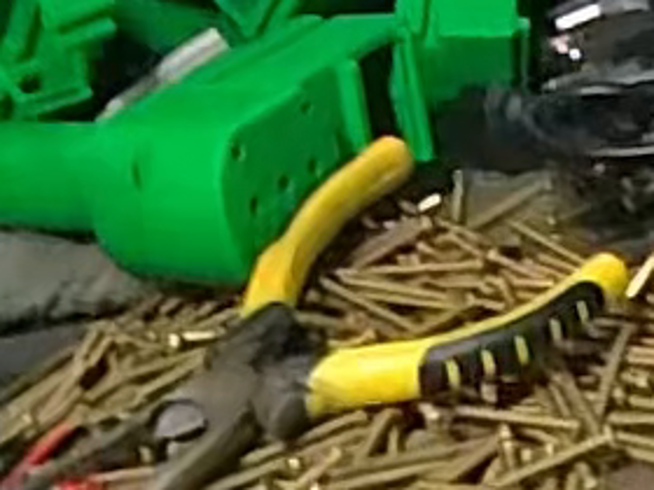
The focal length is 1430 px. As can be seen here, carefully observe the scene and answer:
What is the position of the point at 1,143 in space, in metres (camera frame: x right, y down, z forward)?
(-0.100, -0.031, 0.449)

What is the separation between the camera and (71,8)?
0.450 m

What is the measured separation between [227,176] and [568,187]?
0.127 m

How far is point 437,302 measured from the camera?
15.75 inches

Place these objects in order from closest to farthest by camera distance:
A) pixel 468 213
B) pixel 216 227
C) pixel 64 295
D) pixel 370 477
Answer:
1. pixel 370 477
2. pixel 216 227
3. pixel 64 295
4. pixel 468 213

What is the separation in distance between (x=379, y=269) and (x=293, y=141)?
0.046m

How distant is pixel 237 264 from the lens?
397 mm

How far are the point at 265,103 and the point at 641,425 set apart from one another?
0.446 ft

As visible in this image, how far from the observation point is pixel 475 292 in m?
0.403

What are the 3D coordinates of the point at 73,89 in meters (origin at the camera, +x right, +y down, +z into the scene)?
(-0.084, -0.052, 0.484)

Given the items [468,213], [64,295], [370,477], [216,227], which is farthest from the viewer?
[468,213]

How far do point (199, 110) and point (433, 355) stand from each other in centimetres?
10.4

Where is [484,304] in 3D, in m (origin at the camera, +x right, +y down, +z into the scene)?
(0.044, 0.017, 0.397)

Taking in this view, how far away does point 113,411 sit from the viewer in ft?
1.249

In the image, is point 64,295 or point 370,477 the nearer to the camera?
point 370,477

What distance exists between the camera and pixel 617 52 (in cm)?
50.1

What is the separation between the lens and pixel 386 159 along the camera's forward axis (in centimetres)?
41.4

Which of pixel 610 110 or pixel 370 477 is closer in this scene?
pixel 370 477

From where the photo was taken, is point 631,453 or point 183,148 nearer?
point 631,453

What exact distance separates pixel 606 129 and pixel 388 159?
7.2cm

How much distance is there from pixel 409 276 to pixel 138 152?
0.084 metres

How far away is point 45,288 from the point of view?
44.8 centimetres

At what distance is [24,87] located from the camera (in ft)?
1.654
